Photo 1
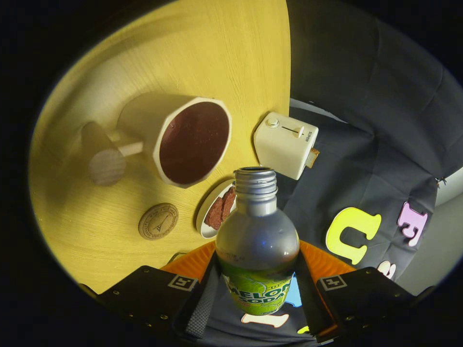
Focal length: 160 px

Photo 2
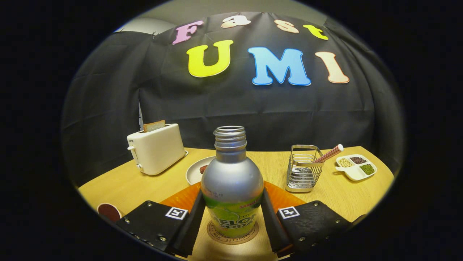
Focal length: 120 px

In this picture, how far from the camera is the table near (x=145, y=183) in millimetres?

266 mm

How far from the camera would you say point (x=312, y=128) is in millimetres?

519 mm

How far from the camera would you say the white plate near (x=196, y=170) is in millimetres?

336 mm

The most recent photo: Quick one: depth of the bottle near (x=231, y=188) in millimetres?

90 mm

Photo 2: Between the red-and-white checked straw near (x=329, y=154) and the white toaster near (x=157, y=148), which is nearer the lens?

The red-and-white checked straw

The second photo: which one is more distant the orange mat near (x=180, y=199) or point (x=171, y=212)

The orange mat near (x=180, y=199)

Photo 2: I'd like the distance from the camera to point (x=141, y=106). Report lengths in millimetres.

753 mm

